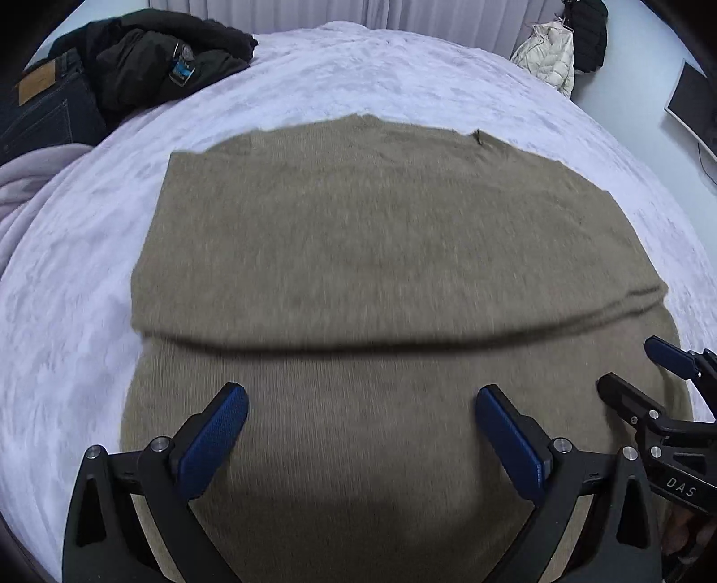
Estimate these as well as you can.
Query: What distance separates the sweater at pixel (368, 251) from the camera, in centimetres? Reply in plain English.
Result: The estimated depth of the sweater at pixel (368, 251) from the camera is 13.8 centimetres.
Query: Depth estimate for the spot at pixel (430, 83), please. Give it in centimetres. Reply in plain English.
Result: The camera is separated from the spot at pixel (430, 83) by 33.6 centimetres.
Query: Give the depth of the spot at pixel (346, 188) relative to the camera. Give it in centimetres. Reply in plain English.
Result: The spot at pixel (346, 188) is at a depth of 16.9 centimetres.
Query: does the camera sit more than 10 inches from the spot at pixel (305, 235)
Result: nope
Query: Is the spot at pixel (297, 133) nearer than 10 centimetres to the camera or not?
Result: nope
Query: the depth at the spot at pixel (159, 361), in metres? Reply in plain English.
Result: Measured from the camera, the spot at pixel (159, 361) is 0.104 metres away.
